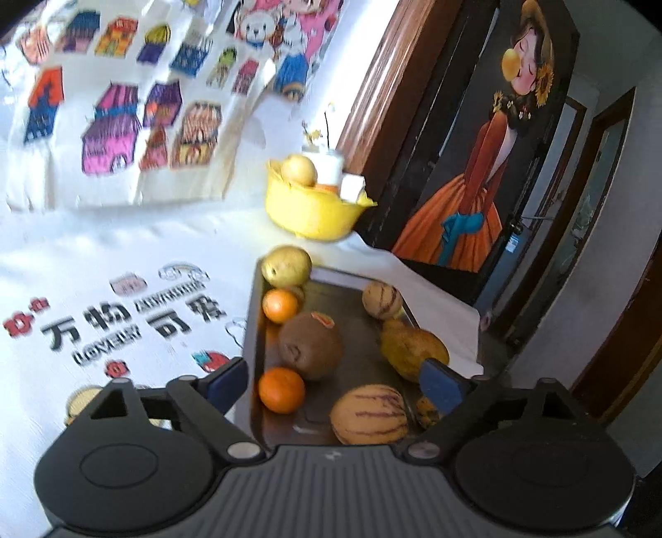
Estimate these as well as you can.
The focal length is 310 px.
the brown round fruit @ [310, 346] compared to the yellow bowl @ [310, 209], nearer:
brown round fruit
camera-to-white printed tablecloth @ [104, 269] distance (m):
0.256
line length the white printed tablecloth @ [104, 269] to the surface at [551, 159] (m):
2.636
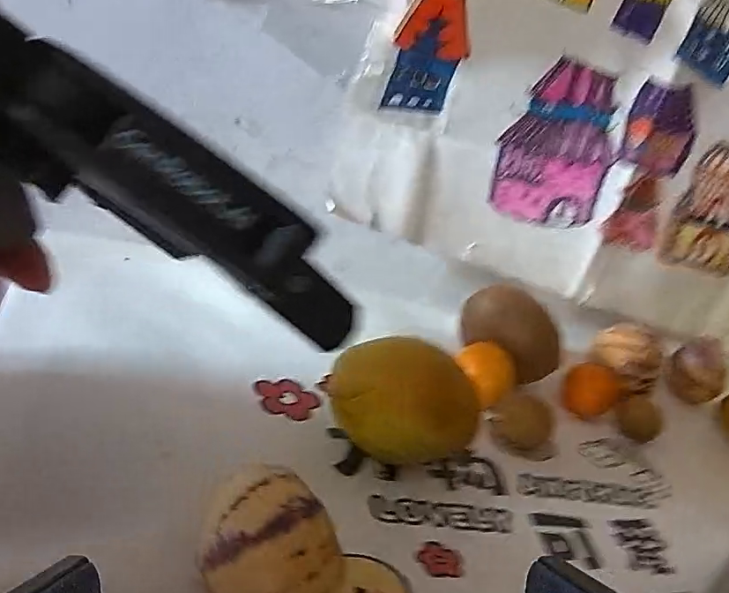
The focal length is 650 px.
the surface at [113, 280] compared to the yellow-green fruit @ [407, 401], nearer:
yellow-green fruit @ [407, 401]
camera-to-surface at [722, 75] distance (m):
0.389
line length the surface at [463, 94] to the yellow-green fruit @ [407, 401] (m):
0.210
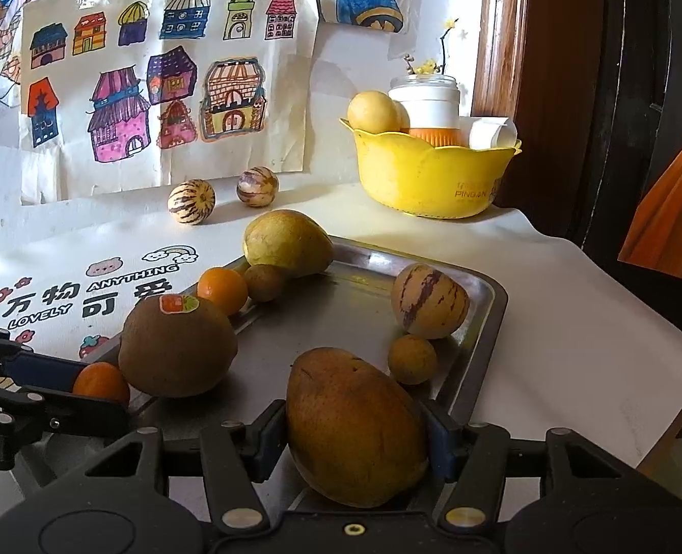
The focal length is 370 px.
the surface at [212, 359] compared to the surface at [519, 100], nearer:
surface at [212, 359]
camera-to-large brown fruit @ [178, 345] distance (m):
0.169
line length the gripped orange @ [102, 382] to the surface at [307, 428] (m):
0.121
